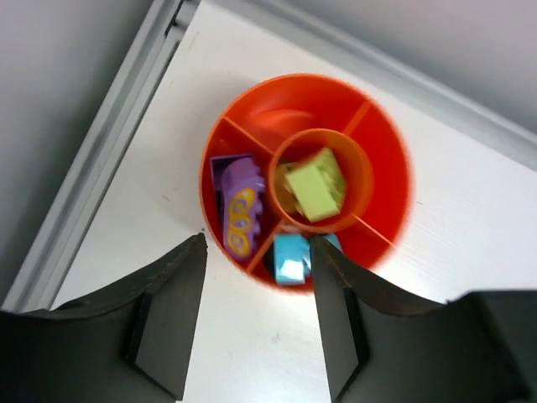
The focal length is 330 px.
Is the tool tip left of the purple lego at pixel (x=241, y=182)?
Nope.
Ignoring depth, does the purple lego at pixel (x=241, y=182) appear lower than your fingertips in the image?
Nope.
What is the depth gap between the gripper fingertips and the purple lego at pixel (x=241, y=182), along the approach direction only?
7 centimetres.
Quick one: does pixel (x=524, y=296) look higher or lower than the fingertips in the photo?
Lower.
